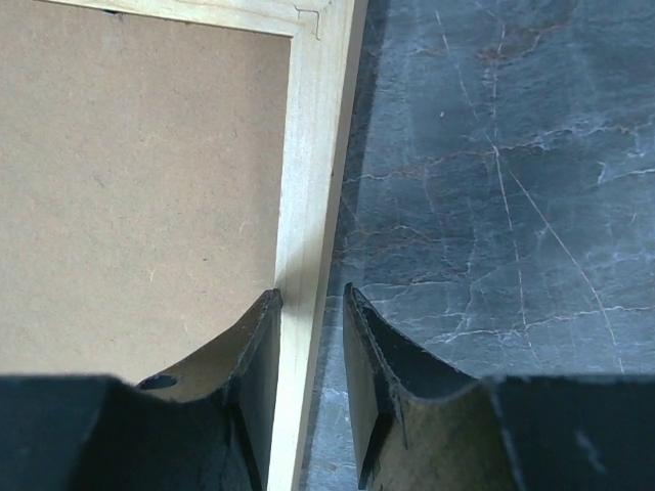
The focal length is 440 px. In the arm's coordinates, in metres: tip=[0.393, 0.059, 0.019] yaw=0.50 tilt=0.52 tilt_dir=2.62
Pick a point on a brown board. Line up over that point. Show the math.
Brown board: pixel (84, 123)
Where the gripper would land: (320, 281)
Error right in the picture ≈ -0.084 m
Error up in the picture ≈ 0.052 m
Picture right, in the arm's axes = (cos(yaw), sin(yaw)) = (cos(0.50), sin(0.50)) = (0.878, 0.479)
Picture up, in the arm's axes = (-sin(yaw), cos(yaw)) = (-0.479, 0.878)
Move = error right × picture right + error up × picture up = -0.084 × (0.878, 0.479) + 0.052 × (-0.479, 0.878) = (-0.099, 0.005) m
New position = tip + move = (0.393, 0.059) + (-0.099, 0.005) = (0.294, 0.064) m
Length of the move = √((-0.099)² + 0.005²) = 0.099 m
Lined up before the move (within 0.02 m)? 0.099 ≥ 0.02, so no
